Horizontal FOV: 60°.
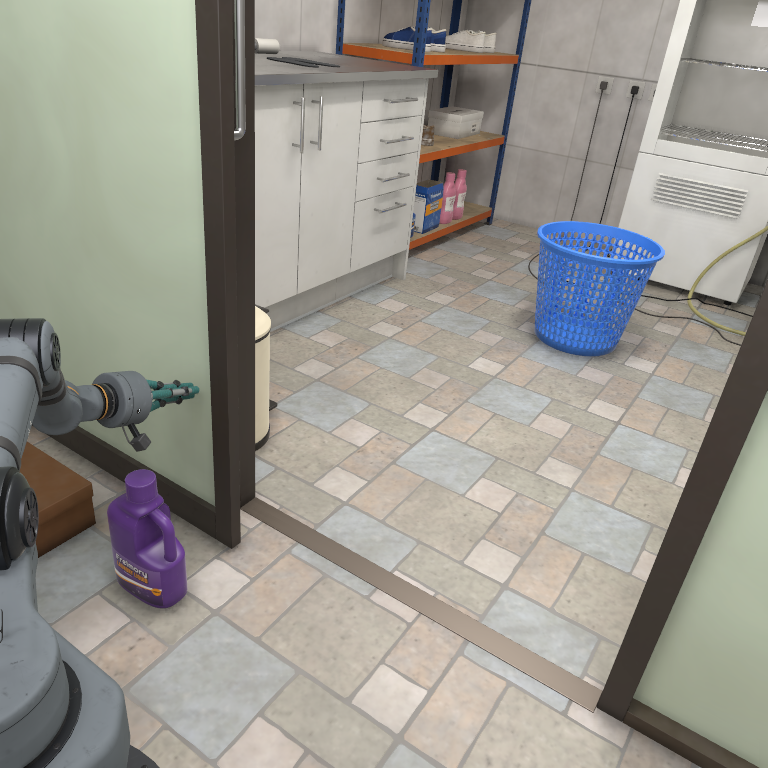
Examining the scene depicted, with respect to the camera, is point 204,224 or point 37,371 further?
point 204,224

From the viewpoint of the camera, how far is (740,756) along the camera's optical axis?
1164 millimetres

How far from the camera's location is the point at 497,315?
9.441ft

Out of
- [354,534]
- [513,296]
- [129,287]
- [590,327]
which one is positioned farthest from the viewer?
[513,296]

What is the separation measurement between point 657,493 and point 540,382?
63.4 centimetres

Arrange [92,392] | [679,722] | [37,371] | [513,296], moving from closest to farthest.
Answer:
[37,371], [92,392], [679,722], [513,296]

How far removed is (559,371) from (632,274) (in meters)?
0.43

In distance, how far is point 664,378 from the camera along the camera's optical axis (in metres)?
2.50

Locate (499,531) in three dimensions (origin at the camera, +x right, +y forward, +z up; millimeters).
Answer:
(290, 1669, -370)

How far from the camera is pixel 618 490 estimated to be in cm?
186.5

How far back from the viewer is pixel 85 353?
62.38 inches

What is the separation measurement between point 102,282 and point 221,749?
0.95 m

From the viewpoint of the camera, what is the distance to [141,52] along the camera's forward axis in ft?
3.69

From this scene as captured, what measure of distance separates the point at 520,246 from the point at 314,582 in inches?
109.57

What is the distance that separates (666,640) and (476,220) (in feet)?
10.19

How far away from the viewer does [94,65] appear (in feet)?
3.94

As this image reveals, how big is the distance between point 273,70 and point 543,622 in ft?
5.69

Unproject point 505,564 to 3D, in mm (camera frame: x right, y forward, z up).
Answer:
(287, 1570, -426)

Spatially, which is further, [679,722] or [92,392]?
[679,722]

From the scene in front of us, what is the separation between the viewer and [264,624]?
4.449 ft

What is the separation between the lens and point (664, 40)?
11.161 ft

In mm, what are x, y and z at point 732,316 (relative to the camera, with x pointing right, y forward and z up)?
(1641, 3136, 318)

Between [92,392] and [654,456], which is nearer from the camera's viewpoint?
[92,392]
